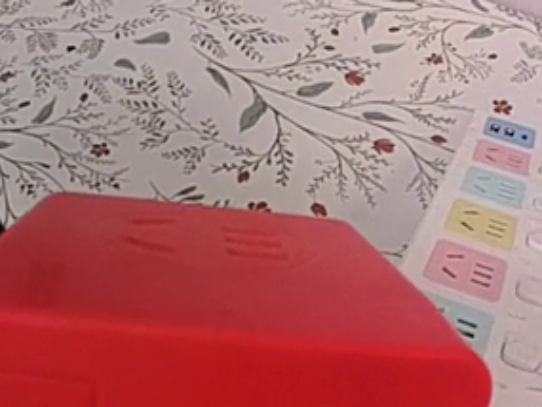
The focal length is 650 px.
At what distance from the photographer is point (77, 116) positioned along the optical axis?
47.9 cm

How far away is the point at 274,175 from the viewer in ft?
1.437

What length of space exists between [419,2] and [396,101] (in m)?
0.142

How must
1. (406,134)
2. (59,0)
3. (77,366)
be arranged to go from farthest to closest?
(59,0)
(406,134)
(77,366)

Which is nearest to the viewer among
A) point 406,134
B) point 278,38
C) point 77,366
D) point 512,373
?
point 77,366

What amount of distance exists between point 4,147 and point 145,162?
116 millimetres

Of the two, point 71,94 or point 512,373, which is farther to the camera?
point 71,94

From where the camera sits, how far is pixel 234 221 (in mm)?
100

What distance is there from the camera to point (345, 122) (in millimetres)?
468

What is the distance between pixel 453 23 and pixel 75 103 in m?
0.331

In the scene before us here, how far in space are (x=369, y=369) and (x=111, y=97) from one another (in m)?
0.463

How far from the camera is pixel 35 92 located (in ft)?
1.645

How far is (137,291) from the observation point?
6.4 centimetres

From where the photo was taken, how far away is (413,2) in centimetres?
56.7

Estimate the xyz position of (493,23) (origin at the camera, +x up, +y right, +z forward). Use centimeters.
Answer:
(16.0, 20.3, 54.9)

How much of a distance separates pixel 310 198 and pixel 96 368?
14.64 inches

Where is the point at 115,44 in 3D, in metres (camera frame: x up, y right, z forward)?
(0.138, -0.131, 0.537)

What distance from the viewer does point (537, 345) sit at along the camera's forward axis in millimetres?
228

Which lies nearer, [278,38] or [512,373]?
[512,373]

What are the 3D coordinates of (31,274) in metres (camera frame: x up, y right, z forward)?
(-0.008, -0.025, 0.065)

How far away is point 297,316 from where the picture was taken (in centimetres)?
6.4

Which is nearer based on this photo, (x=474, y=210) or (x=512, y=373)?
(x=512, y=373)

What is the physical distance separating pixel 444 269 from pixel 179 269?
20.6cm
